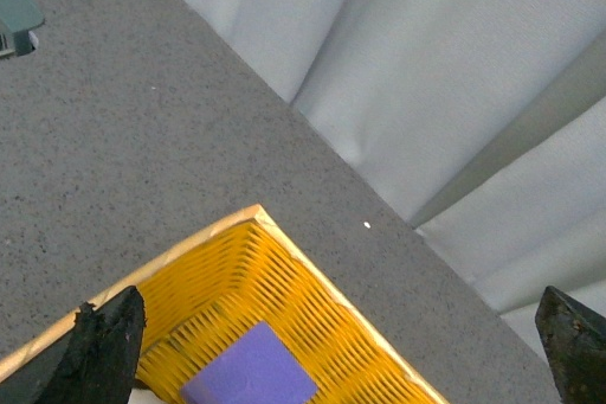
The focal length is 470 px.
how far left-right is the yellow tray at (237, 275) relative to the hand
left 5.5 cm

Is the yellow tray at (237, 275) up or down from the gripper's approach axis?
down

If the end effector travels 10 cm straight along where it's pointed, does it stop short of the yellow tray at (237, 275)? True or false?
true

